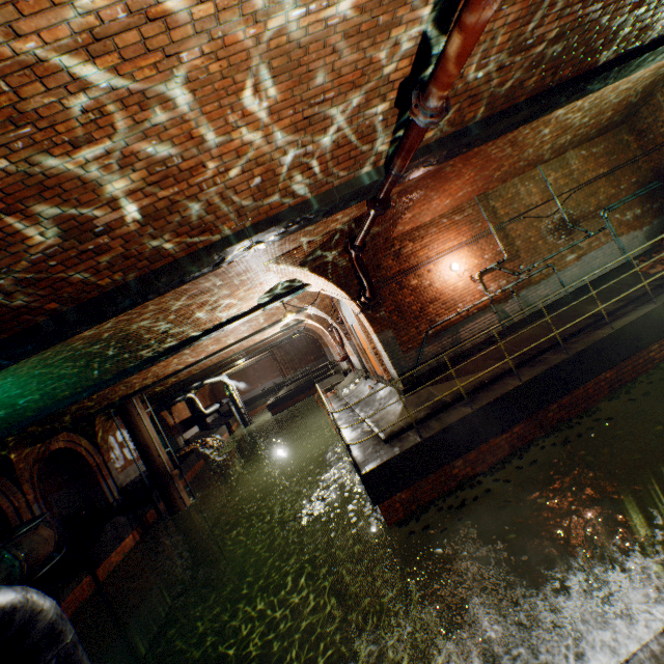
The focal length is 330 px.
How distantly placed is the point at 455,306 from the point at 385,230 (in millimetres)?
3155

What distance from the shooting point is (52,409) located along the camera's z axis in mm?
8438

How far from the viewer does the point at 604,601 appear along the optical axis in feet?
21.9

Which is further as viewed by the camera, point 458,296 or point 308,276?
point 458,296

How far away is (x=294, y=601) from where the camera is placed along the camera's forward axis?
12.4m

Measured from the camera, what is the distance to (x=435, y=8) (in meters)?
2.78

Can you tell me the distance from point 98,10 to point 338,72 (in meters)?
1.83

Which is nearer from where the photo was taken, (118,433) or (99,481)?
(99,481)

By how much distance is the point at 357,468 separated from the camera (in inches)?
277

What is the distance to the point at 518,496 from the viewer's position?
700 centimetres

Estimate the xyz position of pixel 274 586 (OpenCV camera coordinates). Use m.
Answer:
(-2.34, 10.34, 13.48)

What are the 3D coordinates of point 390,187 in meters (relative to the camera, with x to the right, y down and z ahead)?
(0.80, -1.96, 4.50)

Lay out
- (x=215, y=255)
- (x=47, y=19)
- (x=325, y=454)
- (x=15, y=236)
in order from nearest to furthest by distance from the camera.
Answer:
(x=47, y=19) < (x=15, y=236) < (x=215, y=255) < (x=325, y=454)

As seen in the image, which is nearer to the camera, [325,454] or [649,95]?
[649,95]

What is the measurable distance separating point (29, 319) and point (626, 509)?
36.5 feet

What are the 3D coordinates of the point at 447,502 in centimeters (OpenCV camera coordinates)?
(239, 352, 685)

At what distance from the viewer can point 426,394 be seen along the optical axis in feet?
28.4

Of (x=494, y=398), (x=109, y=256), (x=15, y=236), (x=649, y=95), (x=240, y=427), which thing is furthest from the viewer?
(x=240, y=427)

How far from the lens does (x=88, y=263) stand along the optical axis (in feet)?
11.4

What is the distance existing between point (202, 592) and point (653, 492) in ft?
55.8

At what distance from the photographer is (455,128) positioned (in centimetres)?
446

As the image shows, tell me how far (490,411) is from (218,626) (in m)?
13.5

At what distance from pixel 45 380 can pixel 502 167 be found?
12.2 meters
